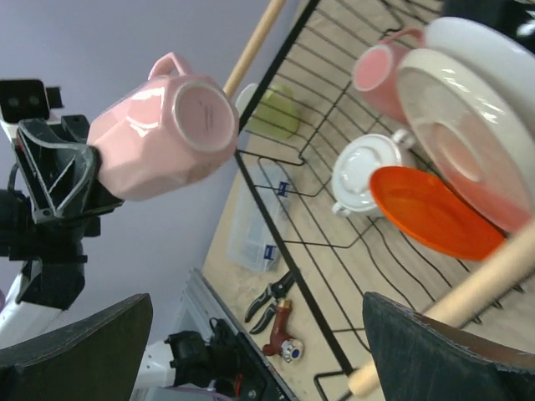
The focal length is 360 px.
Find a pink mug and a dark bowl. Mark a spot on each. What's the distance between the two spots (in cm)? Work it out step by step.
Pink mug: at (163, 135), depth ≈ 22.6 cm
Dark bowl: at (515, 17), depth ≈ 24.4 cm
Offset in the image plane ≈ 24.9 cm
Depth offset = 24.4 − 22.6 = 1.8 cm
Distance = √(offset in the image plane² + depth offset²) = √(24.9² + 1.8²) = 25.0 cm
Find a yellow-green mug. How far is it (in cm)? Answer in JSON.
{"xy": [274, 121], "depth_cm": 67.2}
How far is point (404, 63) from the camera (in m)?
0.338
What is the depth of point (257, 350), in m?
0.697
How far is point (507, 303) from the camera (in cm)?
37.8
